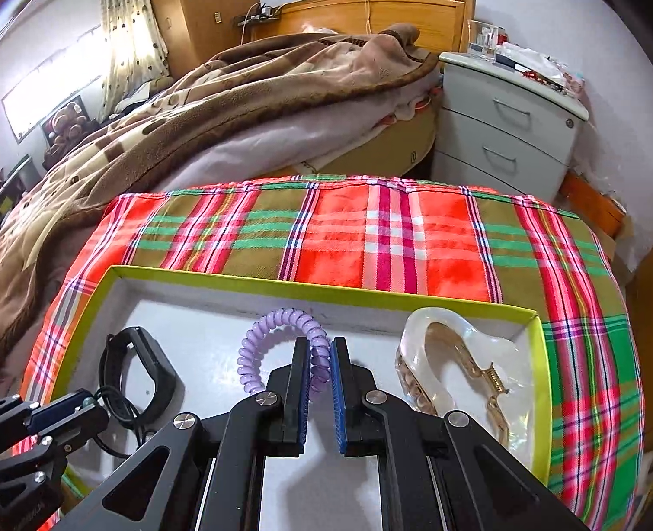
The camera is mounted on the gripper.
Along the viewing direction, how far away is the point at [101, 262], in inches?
7.5 inches

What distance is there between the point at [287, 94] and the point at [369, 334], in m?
0.452 metres

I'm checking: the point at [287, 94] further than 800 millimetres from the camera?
Nope

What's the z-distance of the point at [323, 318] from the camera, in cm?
13.8 centimetres

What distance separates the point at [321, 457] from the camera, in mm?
100 millimetres

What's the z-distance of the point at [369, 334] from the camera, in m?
0.136 metres

